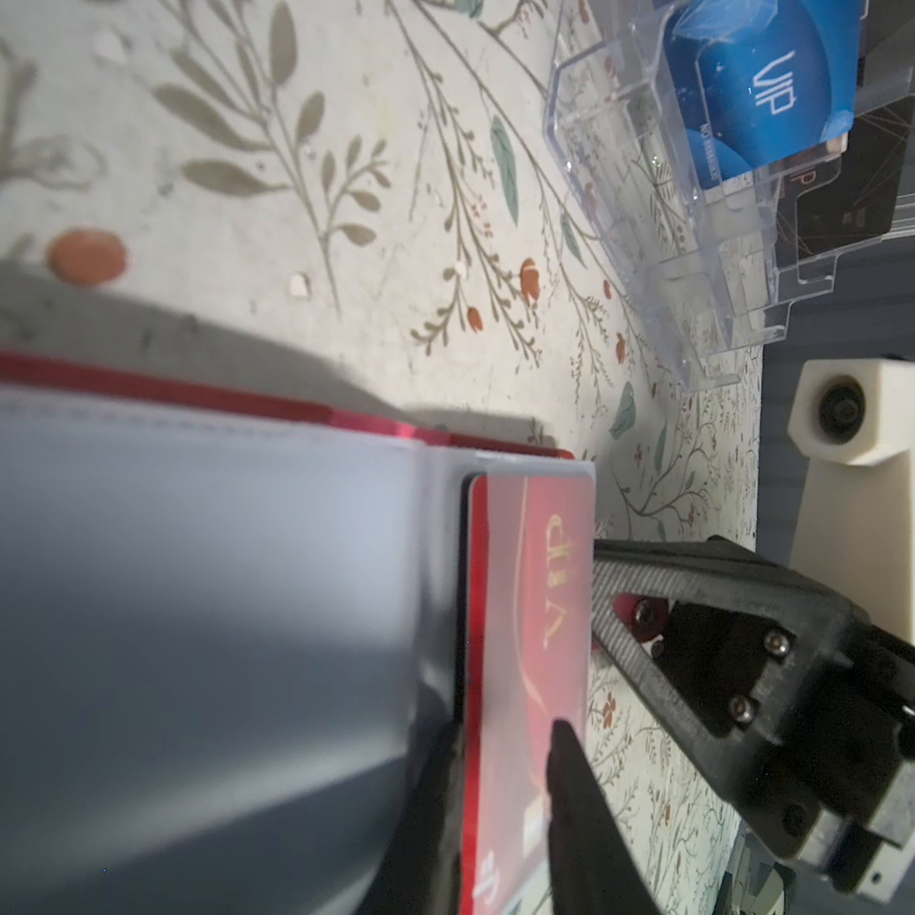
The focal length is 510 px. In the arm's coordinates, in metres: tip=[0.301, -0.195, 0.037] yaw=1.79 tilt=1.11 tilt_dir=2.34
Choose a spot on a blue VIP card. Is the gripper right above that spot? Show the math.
Blue VIP card: pixel (760, 59)
Going straight down, the gripper lands at: (488, 743)
Error right in the picture: about 0.099 m
Error up in the picture: about 0.172 m
Picture right, in the arm's axes = (cos(yaw), sin(yaw)) = (cos(1.79), sin(1.79)) = (-0.217, 0.976)
Picture up, in the arm's axes = (-sin(yaw), cos(yaw)) = (-0.976, -0.217)
Move = error right * picture right + error up * picture up = 0.099 * (-0.217, 0.976) + 0.172 * (-0.976, -0.217) = (-0.189, 0.059) m
New position = tip + move = (0.301, -0.195) + (-0.189, 0.059) = (0.112, -0.136) m
Distance to move = sqrt((-0.189)^2 + 0.059^2) = 0.198 m
Lined up (within 0.02 m)? 0.198 >= 0.02, so no
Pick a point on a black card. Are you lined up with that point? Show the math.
Black card: pixel (847, 207)
Going straight down, the gripper lands at: (488, 743)
Error right in the picture: about 0.213 m
Error up in the picture: about 0.166 m
Picture right, in the arm's axes = (cos(yaw), sin(yaw)) = (cos(1.79), sin(1.79)) = (-0.217, 0.976)
Picture up, in the arm's axes = (-sin(yaw), cos(yaw)) = (-0.976, -0.217)
Move = error right * picture right + error up * picture up = 0.213 * (-0.217, 0.976) + 0.166 * (-0.976, -0.217) = (-0.208, 0.172) m
New position = tip + move = (0.301, -0.195) + (-0.208, 0.172) = (0.093, -0.023) m
Distance to move = sqrt((-0.208)^2 + 0.172^2) = 0.270 m
Lined up (within 0.02 m)? 0.270 >= 0.02, so no
